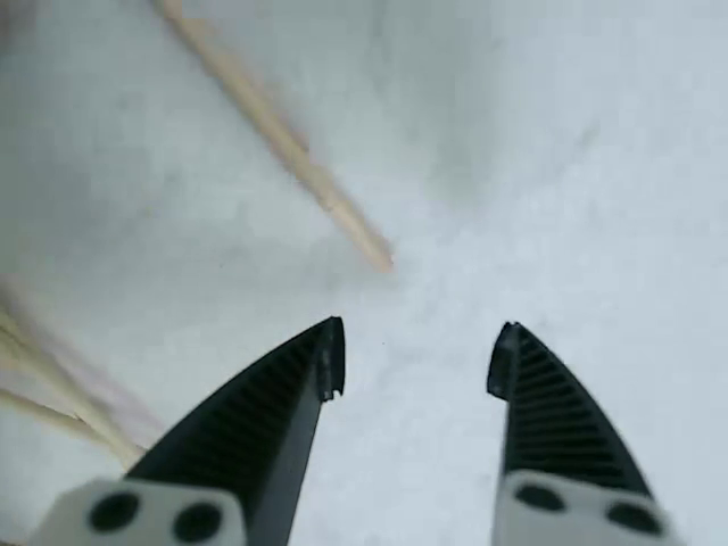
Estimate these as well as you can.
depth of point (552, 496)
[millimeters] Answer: About 77 mm
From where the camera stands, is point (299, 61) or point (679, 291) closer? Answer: Point (299, 61)
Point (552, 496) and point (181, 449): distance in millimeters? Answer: About 61 mm
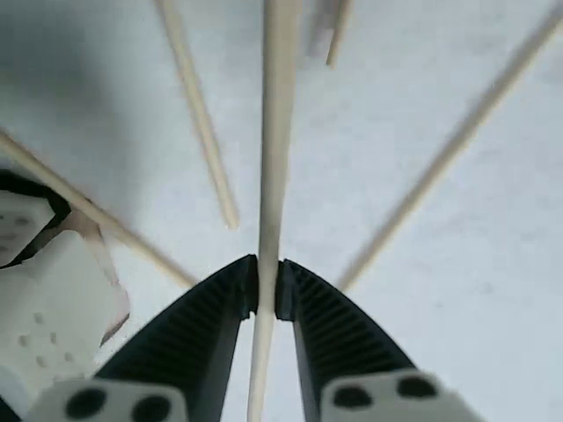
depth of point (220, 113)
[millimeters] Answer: About 192 mm
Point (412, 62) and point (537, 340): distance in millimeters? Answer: About 226 mm
